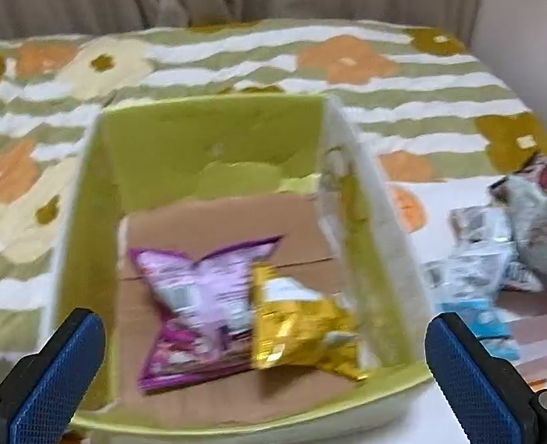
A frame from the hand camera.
How much farther from the camera is pixel (188, 52) than pixel (253, 163)? (in mm) Leave out the unit.

622

How much farther from the camera is pixel (289, 109) than pixel (468, 262)? (in mm) Leave out the unit.

74

How much farther from the camera is pixel (32, 189) than pixel (352, 125)? (in mm) Leave out the unit.

329

